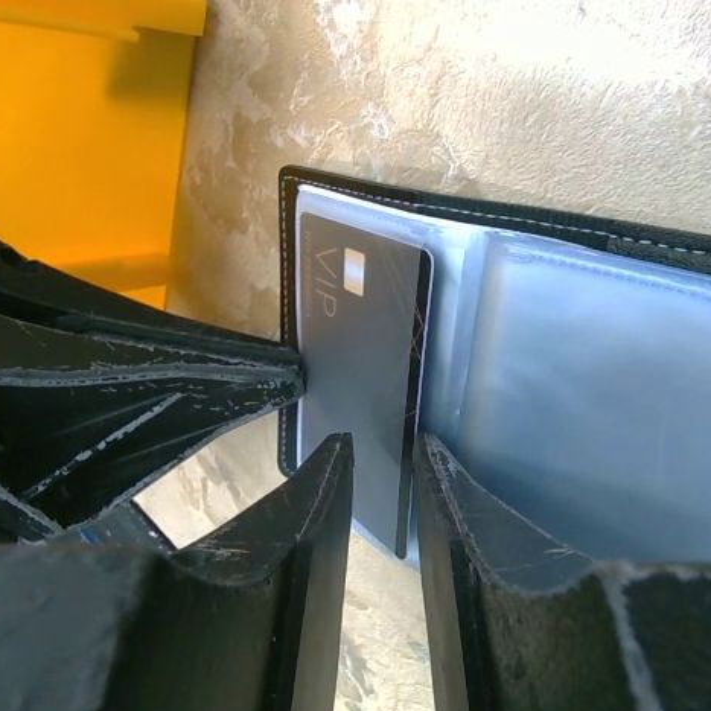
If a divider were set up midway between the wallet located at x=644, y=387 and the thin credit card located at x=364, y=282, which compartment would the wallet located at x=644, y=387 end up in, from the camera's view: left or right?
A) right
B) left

A)

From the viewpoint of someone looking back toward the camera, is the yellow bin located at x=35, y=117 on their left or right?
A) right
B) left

A)

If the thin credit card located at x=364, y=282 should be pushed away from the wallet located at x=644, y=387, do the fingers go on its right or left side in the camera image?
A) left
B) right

B)

